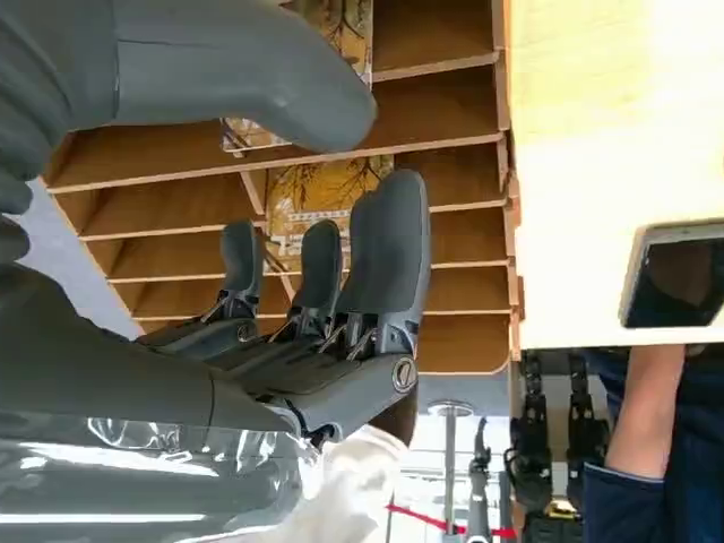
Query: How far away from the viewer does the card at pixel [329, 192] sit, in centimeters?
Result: about 19.7 cm
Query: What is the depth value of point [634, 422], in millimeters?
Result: about 689 mm
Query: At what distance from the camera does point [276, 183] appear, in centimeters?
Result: about 20.5 cm
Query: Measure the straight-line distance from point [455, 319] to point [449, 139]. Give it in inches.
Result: about 4.0 in
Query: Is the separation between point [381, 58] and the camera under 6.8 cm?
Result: no
